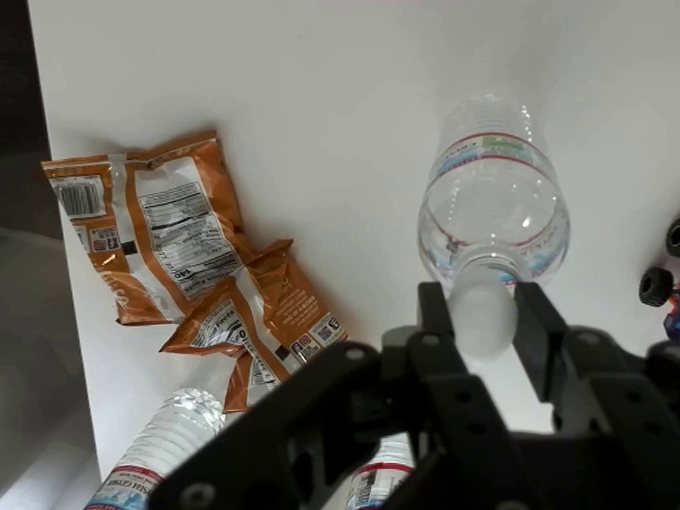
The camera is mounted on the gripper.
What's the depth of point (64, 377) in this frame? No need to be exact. Approximately 86 centimeters.
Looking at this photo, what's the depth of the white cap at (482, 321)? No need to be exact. Approximately 16 centimeters.
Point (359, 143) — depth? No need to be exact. Approximately 36 centimeters.
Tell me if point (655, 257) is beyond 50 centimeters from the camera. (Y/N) N.
